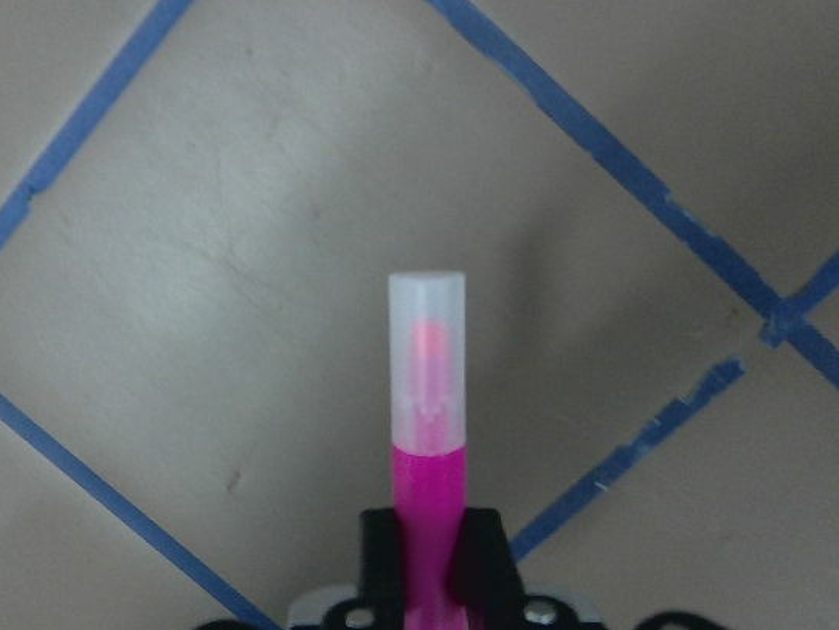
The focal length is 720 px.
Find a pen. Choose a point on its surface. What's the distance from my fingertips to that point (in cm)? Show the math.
Where the fingertips would meet: pixel (428, 553), depth: about 16.0 cm
Pen: pixel (425, 300), depth: about 15.6 cm
Forward = object depth - fingertip depth = 15.6 - 16.0 = -0.4 cm
Right of the fingertips: about -0.1 cm
Down from the fingertips: about -5.7 cm
Distance = sqrt(forward^2 + right^2 + down^2) = sqrt((-0.4)^2 + (-0.1)^2 + (-5.7)^2) = 5.7 cm
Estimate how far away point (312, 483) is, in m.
0.29
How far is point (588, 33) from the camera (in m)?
0.24
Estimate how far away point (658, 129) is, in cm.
24.7
